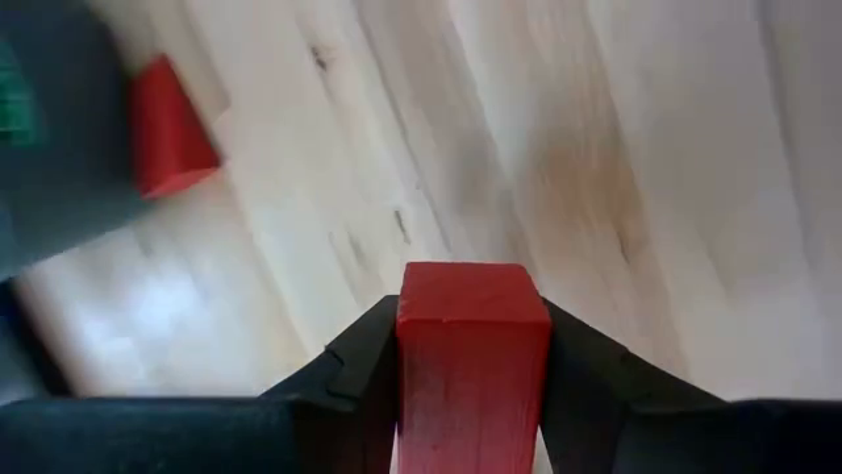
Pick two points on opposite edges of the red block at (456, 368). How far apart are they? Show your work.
Physical size ≈ 2.8 cm
Edges: (399, 368), (546, 368)
Size in pixels = 546 - 399 = 147 px
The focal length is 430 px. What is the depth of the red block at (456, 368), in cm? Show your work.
Depth = focal length * physical size / size in pixels = 430 * 2.8 / 147 = 8.2 cm
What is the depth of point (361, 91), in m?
0.17
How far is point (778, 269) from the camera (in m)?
0.14
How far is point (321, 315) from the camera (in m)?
0.21
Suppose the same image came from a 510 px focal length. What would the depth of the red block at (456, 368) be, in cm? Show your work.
Depth = focal length * physical size / size in pixels = 510 * 2.8 / 147 = 9.7 cm
